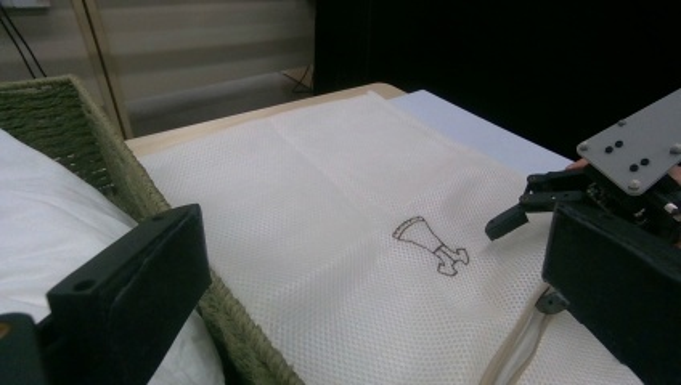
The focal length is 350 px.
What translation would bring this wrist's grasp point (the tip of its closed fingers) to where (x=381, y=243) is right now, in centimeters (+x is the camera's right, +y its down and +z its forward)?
(2.9, 4.0, 21.9)

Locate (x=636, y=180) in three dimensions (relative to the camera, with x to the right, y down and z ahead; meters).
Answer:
(0.191, -0.008, 0.223)

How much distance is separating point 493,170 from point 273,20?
1.475 metres

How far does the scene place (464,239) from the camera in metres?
0.350

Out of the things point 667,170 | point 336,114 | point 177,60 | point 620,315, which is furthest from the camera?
point 177,60

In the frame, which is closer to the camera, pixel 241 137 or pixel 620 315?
pixel 620 315

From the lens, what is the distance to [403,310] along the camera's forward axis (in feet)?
0.915

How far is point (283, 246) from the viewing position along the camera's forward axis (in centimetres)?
31.4

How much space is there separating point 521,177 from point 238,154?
35.3cm

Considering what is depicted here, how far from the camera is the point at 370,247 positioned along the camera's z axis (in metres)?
0.326

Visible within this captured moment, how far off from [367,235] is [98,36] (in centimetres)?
133.2

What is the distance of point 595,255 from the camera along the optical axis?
75 millimetres

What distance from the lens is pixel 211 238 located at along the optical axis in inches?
12.22

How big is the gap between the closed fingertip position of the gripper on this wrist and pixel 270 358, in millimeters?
63

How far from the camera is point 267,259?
0.300 meters

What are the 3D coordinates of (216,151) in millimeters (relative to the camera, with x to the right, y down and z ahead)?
(-148, -49, 414)

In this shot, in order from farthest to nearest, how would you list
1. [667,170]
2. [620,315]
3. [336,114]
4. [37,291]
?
[336,114], [667,170], [37,291], [620,315]

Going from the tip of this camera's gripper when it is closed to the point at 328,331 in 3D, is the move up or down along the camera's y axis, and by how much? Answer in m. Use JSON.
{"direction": "down", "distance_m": 0.096}

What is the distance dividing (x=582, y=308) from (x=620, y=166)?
0.205 meters

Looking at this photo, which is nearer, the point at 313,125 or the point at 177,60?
the point at 313,125

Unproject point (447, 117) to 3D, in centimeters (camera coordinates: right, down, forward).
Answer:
(17.2, -12.1, 56.3)

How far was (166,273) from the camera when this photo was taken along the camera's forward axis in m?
0.073

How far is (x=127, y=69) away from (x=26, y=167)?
1.334 meters

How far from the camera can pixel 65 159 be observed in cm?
30.5

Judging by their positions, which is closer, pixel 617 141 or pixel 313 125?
pixel 617 141

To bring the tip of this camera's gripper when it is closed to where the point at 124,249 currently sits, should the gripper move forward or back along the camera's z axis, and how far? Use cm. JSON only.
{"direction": "back", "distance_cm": 4.4}

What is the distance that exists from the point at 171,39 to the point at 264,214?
1.320 m
